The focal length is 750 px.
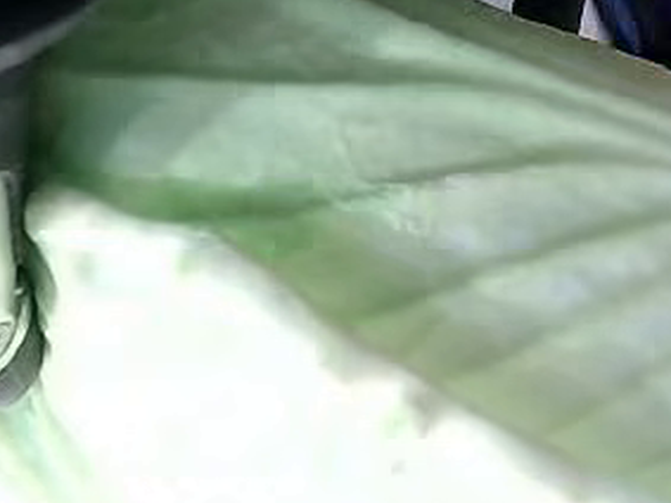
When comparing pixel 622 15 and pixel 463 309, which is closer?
pixel 463 309

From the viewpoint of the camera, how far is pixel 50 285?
89mm

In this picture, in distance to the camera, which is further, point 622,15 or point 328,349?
point 622,15

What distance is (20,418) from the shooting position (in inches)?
3.97

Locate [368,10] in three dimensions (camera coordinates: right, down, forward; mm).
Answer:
(4, -29, 89)

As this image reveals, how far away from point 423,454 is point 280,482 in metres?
0.018

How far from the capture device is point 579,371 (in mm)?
87

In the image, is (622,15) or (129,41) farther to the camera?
(622,15)

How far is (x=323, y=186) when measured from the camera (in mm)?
87

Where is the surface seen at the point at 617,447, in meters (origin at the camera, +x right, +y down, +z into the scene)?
(0.032, 0.022, 0.087)

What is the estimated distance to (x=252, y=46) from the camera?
87 millimetres

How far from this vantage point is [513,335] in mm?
87

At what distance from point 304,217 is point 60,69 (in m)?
0.033

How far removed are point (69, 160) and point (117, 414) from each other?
31mm

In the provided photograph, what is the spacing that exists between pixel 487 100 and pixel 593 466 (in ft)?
0.144

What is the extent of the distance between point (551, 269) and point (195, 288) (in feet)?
0.134

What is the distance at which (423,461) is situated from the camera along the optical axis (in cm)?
8.8

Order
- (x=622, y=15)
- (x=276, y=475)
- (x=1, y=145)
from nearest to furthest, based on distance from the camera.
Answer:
(x=1, y=145)
(x=276, y=475)
(x=622, y=15)

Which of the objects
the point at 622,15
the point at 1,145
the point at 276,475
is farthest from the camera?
the point at 622,15

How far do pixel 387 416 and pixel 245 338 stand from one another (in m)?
0.018

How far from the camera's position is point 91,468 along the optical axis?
10.2cm

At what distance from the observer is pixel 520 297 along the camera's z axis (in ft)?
0.285

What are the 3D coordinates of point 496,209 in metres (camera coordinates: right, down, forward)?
(0.019, -0.005, 0.087)
